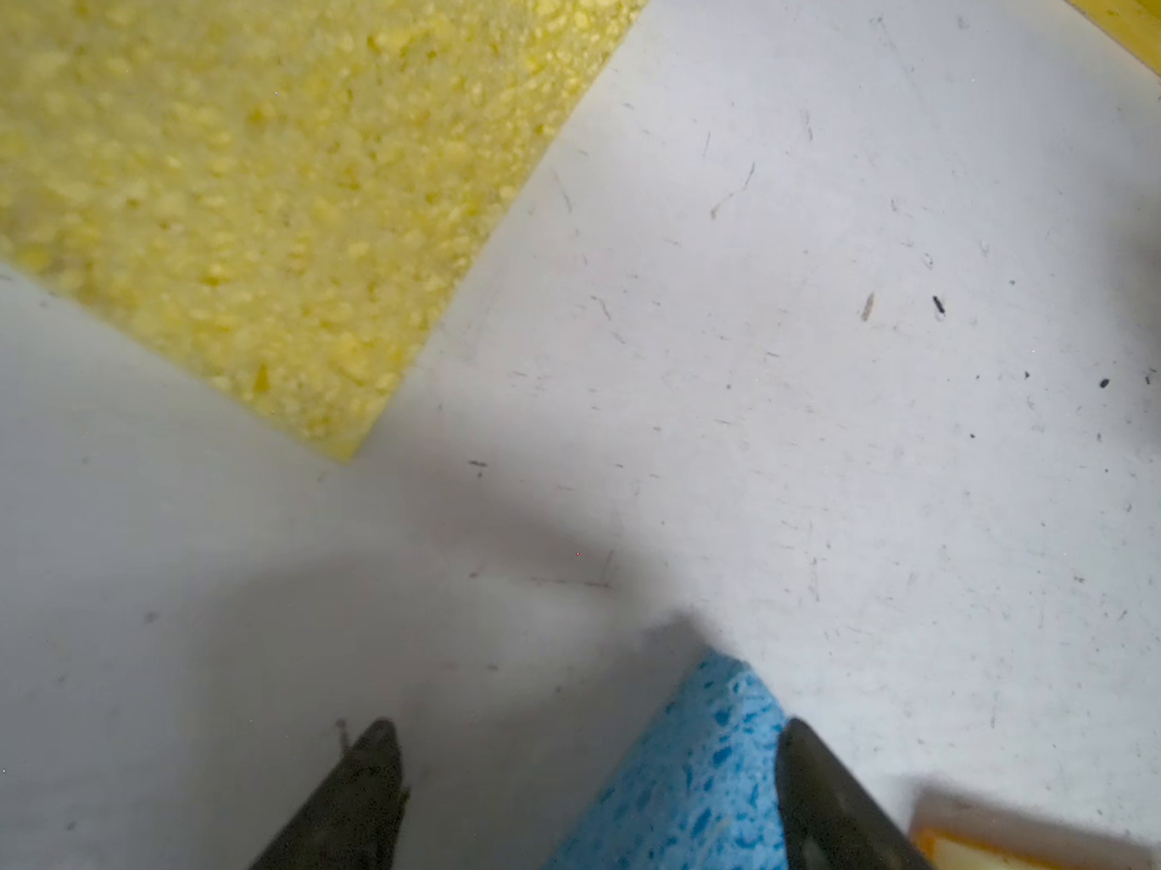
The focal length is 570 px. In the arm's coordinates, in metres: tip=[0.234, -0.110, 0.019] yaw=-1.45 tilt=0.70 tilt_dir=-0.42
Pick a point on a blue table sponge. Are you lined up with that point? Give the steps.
Blue table sponge: at (690, 803)
Spot straight below the gripper: (543, 714)
Gap right in the picture ≈ 0.023 m
Gap up in the picture ≈ -0.013 m
Picture right, in the arm's axes = (cos(yaw), sin(yaw)) = (cos(-1.45), sin(-1.45)) = (0.121, -0.993)
Picture up, in the arm's axes = (-sin(yaw), cos(yaw)) = (0.993, 0.121)
Move = gap right × picture right + gap up × picture up = 0.023 × (0.121, -0.993) + (-0.013) × (0.993, 0.121) = (-0.010, -0.024) m
Goal = tip + move = (0.234, -0.110) + (-0.010, -0.024) = (0.224, -0.134) m
Distance to move = √((-0.010)² + (-0.024)²) = 0.026 m
Lined up (within 0.02 m)? 0.026 ≥ 0.02, so no
